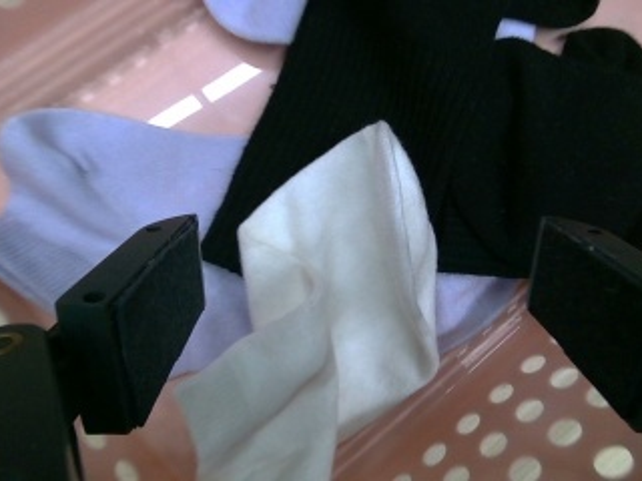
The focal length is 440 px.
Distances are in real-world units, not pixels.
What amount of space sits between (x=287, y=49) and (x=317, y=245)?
0.235 feet

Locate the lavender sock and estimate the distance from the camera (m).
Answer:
[95,181], 0.148 m

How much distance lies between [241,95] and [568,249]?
12.0cm

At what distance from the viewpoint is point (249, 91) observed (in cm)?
15.9

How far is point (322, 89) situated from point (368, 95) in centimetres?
1.6

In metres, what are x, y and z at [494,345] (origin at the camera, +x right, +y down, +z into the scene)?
(0.066, 0.040, 0.163)

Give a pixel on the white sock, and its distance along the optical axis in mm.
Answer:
(346, 271), 138 mm

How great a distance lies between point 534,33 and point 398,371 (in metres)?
0.138

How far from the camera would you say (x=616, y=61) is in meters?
0.166

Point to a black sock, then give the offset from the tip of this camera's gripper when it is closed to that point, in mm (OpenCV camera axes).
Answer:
(474, 129), offset (37, -39, 32)

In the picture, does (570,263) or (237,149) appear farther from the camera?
(237,149)

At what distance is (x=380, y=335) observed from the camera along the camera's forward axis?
0.447ft

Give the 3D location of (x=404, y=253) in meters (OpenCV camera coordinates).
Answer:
(0.025, 0.004, 0.129)

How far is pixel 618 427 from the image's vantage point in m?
0.104

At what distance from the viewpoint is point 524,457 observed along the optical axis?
116mm

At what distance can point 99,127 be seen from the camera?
0.492 ft

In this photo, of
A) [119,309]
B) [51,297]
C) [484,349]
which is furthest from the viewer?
[484,349]

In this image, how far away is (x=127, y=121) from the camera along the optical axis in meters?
0.152

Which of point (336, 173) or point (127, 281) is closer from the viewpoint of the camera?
point (127, 281)

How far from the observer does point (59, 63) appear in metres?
0.152
